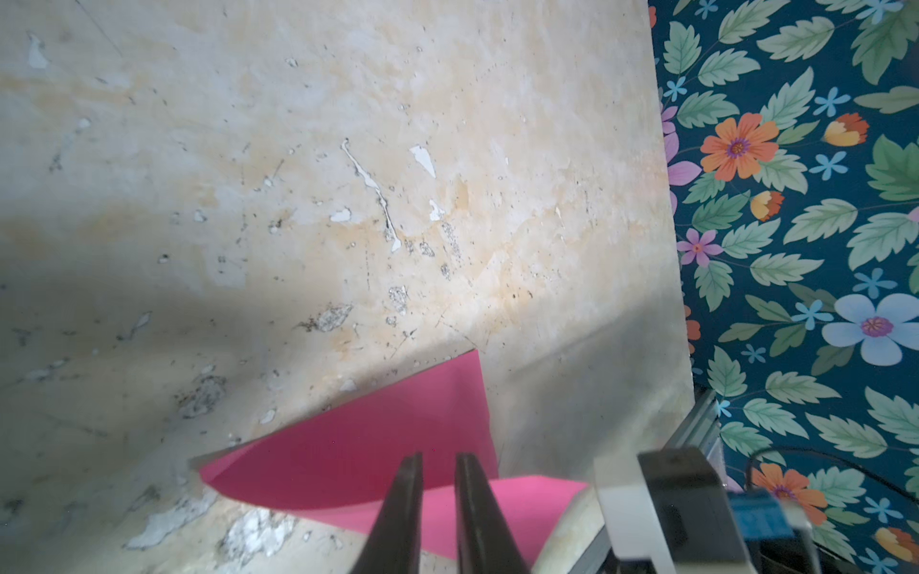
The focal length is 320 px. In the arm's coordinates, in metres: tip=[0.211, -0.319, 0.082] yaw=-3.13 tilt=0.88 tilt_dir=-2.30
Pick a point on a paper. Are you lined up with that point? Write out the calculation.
Paper: pixel (429, 405)
Where the gripper would land if it went straight down: (346, 421)
Gap right in the picture ≈ 0.047 m
Gap up in the picture ≈ 0.001 m
Picture right, in the arm's axes = (cos(yaw), sin(yaw)) = (cos(-3.13), sin(-3.13)) = (-1.000, -0.012)
Picture up, in the arm's axes = (-sin(yaw), cos(yaw)) = (0.012, -1.000)
Move = gap right × picture right + gap up × picture up = 0.047 × (-1.000, -0.012) + 0.001 × (0.012, -1.000) = (-0.047, -0.002) m
Target = tip + move = (0.211, -0.319) + (-0.047, -0.002) = (0.164, -0.321) m
Distance to move = √((-0.047)² + (-0.002)²) = 0.047 m
Lined up (within 0.02 m)? 0.047 ≥ 0.02, so no
